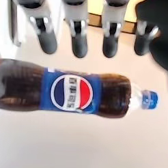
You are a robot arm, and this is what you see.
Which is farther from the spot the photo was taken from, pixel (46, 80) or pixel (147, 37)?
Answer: Pixel (46, 80) is deeper.
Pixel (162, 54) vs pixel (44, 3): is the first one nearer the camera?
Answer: Yes
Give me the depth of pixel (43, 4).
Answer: The depth is 13.9 centimeters.
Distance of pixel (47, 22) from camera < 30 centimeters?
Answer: Yes
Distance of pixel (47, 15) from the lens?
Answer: 15.2 centimeters or so.
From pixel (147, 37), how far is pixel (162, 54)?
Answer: They're about 10.1 centimeters apart.
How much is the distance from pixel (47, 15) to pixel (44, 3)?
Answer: Best guess: 1.3 centimeters.
